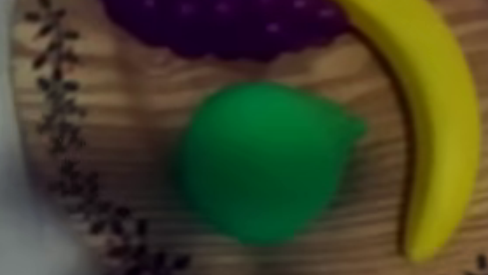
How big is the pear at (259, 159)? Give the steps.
Actual size ≈ 6.0 cm
Endpoints: (187, 128), (336, 194)
Size in the image = √((336 − 187)² + (194 − 128)²) = 163 px
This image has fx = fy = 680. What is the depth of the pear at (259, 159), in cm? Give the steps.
Depth = focal length × actual size / size in the image = 680 × 6.0 / 163 = 25.0 cm
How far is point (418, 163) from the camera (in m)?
0.291
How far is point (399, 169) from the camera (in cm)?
30.5
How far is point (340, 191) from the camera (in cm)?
30.1
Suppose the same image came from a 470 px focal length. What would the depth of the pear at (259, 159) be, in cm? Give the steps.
Depth = focal length × actual size / size in the image = 470 × 6.0 / 163 = 17.3 cm
